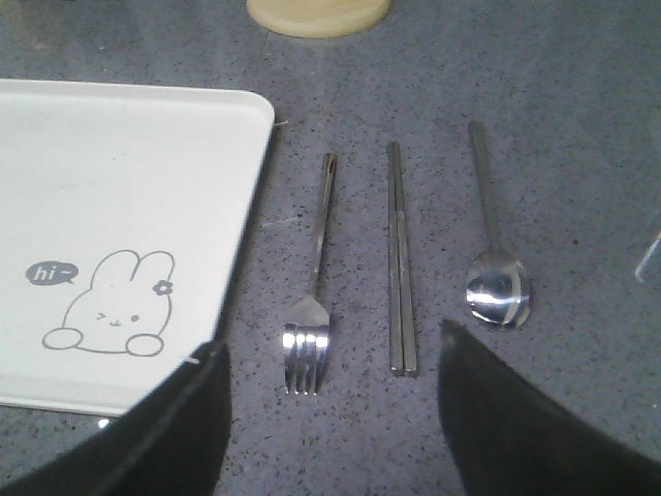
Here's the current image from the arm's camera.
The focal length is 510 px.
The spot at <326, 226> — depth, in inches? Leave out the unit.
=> 13.2
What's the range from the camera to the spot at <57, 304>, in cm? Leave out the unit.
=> 29.9
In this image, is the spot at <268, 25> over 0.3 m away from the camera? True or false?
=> true
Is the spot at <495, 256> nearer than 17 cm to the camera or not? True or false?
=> false
